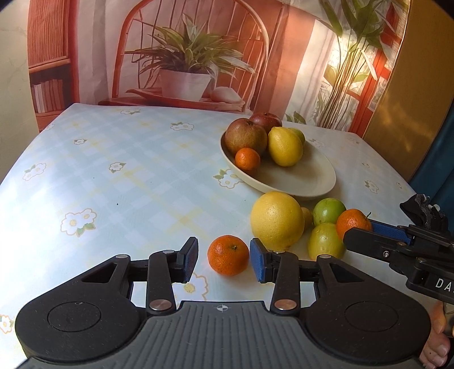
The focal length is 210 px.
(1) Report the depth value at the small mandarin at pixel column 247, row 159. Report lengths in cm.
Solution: 27.2 centimeters
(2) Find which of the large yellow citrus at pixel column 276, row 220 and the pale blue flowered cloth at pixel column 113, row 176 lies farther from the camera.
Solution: the pale blue flowered cloth
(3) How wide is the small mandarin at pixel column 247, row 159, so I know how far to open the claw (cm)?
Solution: 3.4 centimeters
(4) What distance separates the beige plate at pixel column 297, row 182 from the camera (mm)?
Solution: 312 millimeters
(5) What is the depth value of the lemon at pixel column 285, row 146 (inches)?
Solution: 11.7 inches
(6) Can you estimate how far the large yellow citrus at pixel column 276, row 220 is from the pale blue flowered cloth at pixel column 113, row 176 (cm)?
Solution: 21.1 centimeters
